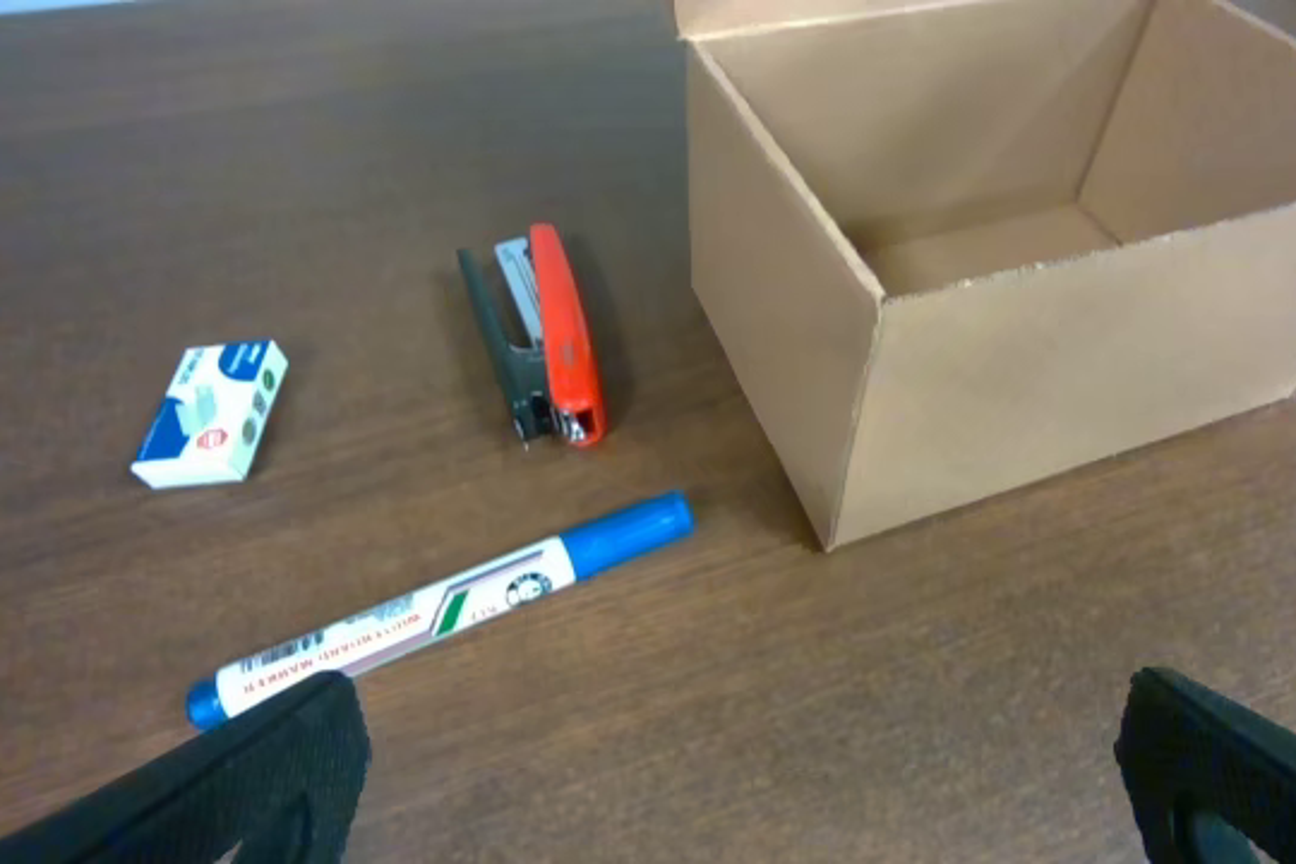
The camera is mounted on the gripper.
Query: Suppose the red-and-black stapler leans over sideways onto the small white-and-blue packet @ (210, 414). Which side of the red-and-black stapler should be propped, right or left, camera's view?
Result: left
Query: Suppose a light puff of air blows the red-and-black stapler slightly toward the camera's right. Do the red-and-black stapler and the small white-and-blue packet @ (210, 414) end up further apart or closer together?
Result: further apart
